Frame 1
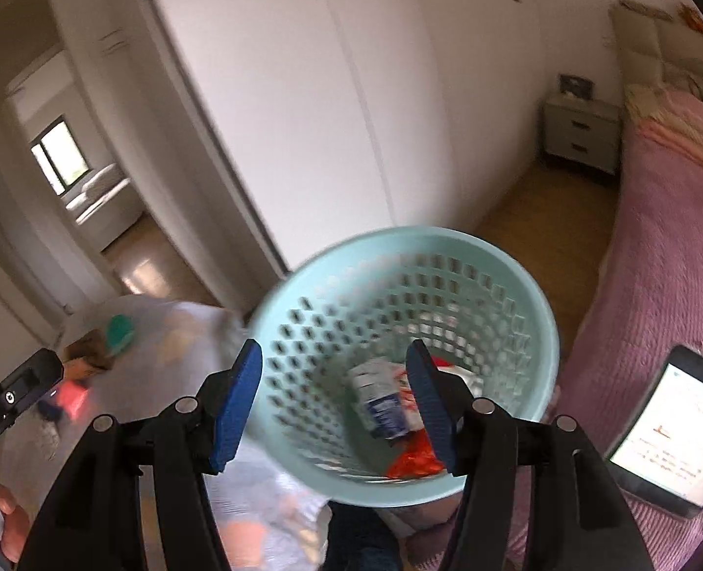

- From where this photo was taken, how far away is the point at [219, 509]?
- 15.8cm
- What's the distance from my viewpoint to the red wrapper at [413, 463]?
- 31.6cm
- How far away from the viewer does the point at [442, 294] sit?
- 34.6cm
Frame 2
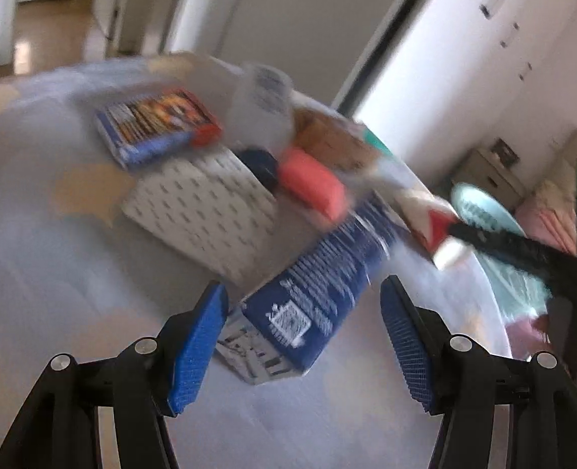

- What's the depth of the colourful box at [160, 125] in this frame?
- 20.6cm
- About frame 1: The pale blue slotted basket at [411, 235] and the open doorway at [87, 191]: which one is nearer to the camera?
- The pale blue slotted basket
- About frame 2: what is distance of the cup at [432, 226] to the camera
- 26.5cm
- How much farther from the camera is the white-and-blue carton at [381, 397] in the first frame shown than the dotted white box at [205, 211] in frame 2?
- 16.2cm
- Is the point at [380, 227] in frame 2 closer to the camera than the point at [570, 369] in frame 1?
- Yes
